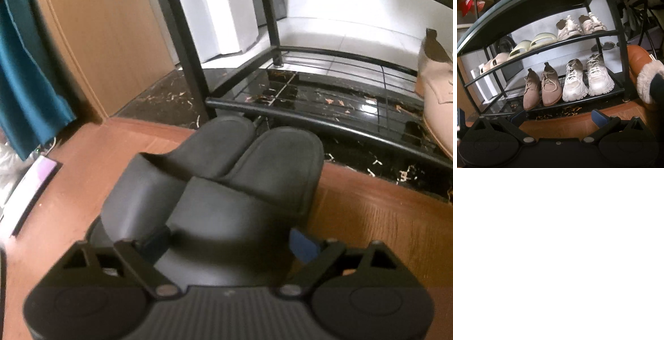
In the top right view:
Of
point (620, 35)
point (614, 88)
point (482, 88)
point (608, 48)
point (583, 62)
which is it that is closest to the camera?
point (620, 35)

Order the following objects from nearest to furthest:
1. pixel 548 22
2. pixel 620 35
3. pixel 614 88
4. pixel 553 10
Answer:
1. pixel 620 35
2. pixel 614 88
3. pixel 553 10
4. pixel 548 22

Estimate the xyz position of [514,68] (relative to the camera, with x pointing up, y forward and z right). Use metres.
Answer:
(0.258, 1.512, -0.743)

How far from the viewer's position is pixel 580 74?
0.396m

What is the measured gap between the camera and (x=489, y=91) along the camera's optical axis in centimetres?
81.1

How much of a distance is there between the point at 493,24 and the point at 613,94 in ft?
1.722

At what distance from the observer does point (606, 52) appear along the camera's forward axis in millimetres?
1111

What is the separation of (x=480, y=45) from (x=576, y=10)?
151.0 cm

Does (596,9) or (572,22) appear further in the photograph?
(596,9)

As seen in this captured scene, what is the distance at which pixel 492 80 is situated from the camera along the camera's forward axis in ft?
2.626

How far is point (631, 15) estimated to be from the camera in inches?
31.19

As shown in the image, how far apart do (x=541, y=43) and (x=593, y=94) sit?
0.234 meters

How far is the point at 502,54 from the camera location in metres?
0.390

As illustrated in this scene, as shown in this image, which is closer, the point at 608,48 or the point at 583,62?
the point at 583,62

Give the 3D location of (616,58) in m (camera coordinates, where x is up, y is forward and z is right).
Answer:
(0.245, 0.835, 0.527)

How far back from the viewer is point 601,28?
24.7 cm

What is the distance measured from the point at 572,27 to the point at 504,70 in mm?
1327

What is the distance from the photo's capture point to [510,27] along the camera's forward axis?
1.481 ft

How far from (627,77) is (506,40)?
1.688 metres

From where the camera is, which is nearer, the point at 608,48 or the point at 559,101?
the point at 559,101

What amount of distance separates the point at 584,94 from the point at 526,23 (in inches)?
19.72

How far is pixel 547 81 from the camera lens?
420mm

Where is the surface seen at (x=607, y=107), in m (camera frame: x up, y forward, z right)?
(-0.085, 0.341, 0.175)
